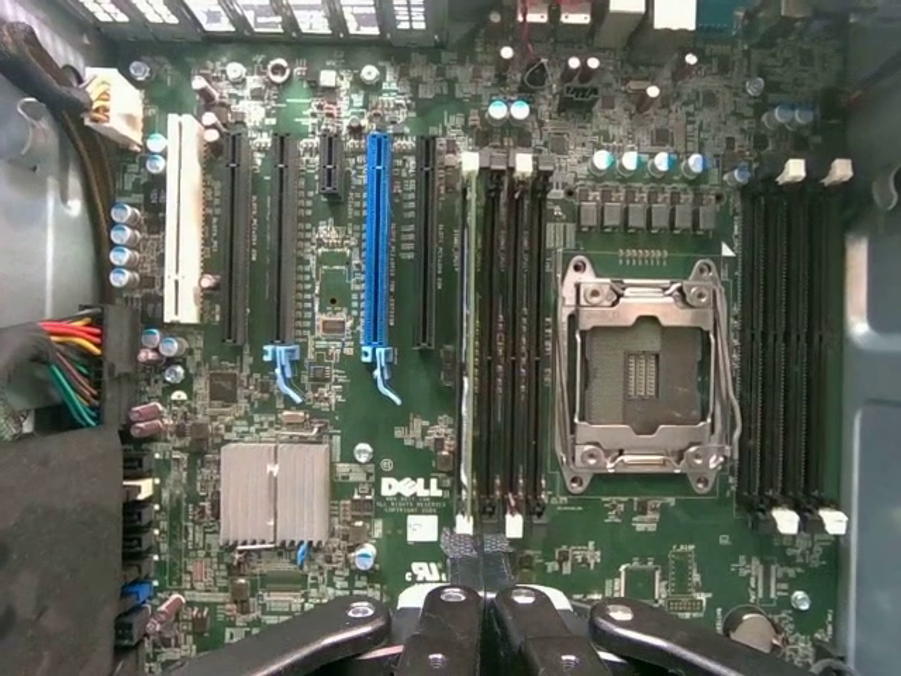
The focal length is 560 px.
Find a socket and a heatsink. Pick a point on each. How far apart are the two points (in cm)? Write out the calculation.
Socket: at (648, 366), depth ~ 24.2 cm
Heatsink: at (276, 495), depth ~ 23.4 cm
Offset across the image ~ 16.9 cm
Depth offset = 24.2 - 23.4 = 0.8 cm
Total distance = sqrt(offset across the image**2 + depth offset**2) = sqrt(16.9**2 + 0.8**2) = 16.9 cm
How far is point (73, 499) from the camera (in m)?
0.187
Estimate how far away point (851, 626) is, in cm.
24.0
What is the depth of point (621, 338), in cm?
24.1
